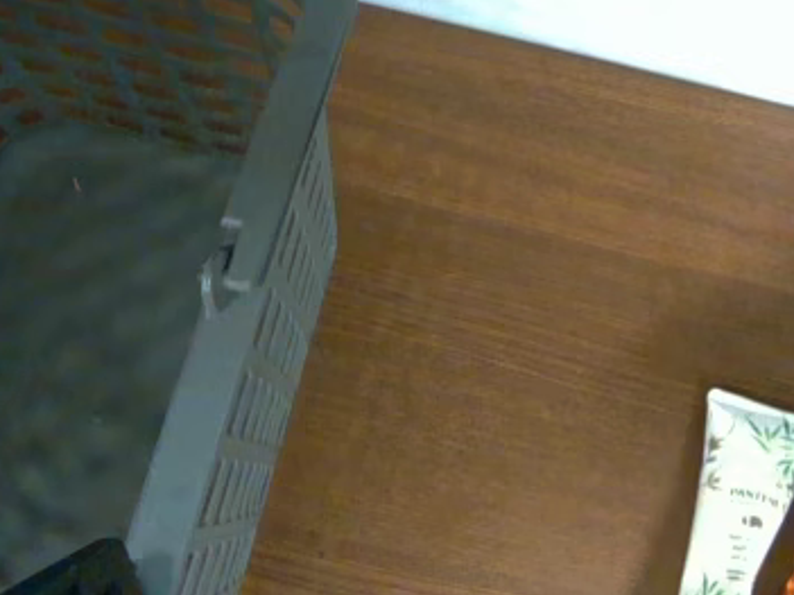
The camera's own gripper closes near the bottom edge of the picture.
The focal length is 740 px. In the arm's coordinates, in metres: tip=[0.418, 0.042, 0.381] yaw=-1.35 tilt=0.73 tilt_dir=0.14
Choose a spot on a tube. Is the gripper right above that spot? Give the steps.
Tube: at (763, 437)
Where the gripper would land: (462, 532)
Gap right in the picture ≈ 0.198 m
Gap up in the picture ≈ 0.063 m
Picture right, in the arm's axes = (cos(yaw), sin(yaw)) = (cos(-1.35), sin(-1.35)) = (0.219, -0.976)
Picture up, in the arm's axes = (-sin(yaw), cos(yaw)) = (0.976, 0.219)
Move = gap right * picture right + gap up * picture up = 0.198 * (0.219, -0.976) + 0.063 * (0.976, 0.219) = (0.105, -0.179) m
Goal = tip + move = (0.418, 0.042) + (0.105, -0.179) = (0.523, -0.137) m
Distance to move = sqrt(0.105^2 + (-0.179)^2) = 0.208 m
Lined up (within 0.02 m)? 0.208 >= 0.02, so no
